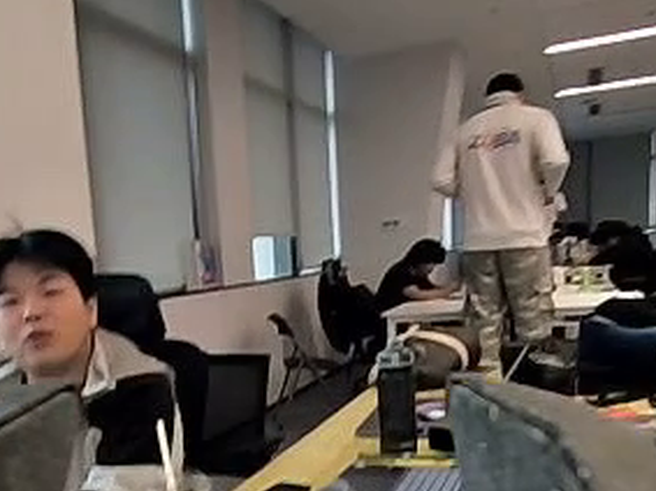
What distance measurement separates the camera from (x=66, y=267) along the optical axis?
1131 mm

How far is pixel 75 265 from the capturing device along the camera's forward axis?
3.762ft

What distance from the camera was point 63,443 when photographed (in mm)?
89

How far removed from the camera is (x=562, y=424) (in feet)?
0.246

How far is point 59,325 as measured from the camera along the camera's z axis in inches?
42.72

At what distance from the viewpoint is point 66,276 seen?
1125mm

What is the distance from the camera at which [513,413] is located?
3.12 inches
